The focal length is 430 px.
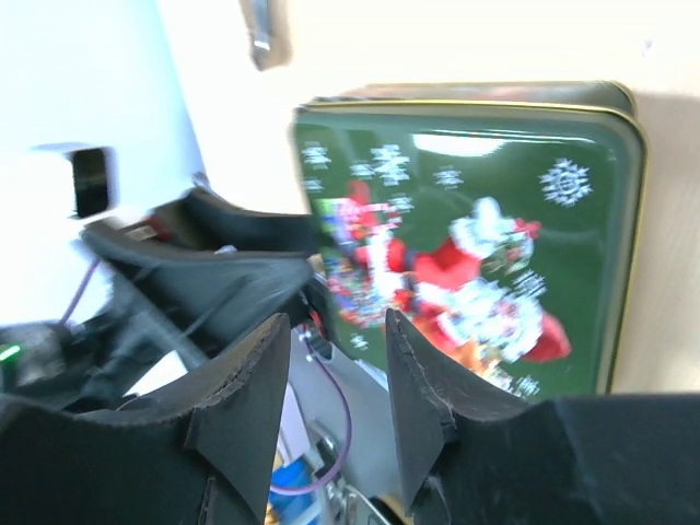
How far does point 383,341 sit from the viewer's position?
0.264 m

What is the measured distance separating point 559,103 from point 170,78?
0.567 metres

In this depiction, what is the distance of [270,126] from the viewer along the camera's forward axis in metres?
0.402

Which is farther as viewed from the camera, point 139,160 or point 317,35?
point 139,160

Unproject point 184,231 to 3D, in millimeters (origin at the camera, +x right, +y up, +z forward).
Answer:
(-118, 24, 302)

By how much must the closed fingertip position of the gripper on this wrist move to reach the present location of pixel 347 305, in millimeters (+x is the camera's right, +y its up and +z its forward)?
(2, -6, 127)

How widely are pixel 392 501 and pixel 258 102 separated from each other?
50.9 cm

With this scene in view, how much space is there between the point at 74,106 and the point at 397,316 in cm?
56.3

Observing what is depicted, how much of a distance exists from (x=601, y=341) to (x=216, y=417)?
0.148m

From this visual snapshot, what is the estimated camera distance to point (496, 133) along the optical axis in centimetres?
14.5

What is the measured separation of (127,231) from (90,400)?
0.134 metres

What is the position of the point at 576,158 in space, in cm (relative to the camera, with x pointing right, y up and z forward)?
(6.8, 3.3, 13.0)

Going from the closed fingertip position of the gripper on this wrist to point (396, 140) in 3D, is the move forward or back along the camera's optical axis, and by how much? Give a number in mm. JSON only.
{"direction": "forward", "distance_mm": 30}

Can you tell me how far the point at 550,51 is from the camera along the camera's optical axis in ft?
0.589

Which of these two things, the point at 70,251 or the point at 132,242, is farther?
the point at 70,251

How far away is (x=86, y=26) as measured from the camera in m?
0.491

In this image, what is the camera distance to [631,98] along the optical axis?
6.43 inches

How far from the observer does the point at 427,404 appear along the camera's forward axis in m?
0.071

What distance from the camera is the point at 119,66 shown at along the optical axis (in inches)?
20.78

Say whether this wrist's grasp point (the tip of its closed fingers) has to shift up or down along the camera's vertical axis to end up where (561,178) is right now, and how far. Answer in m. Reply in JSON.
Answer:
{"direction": "up", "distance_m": 0.047}

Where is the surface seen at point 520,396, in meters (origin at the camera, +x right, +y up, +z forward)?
(0.078, -0.061, 0.199)

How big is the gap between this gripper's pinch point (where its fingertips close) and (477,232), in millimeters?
67

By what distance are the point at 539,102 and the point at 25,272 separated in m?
0.665

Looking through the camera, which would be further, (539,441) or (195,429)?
(195,429)

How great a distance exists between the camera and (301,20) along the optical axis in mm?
298

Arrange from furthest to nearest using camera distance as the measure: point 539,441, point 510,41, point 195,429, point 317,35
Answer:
point 317,35
point 510,41
point 195,429
point 539,441

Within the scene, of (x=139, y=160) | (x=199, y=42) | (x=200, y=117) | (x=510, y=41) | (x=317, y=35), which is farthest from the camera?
(x=139, y=160)
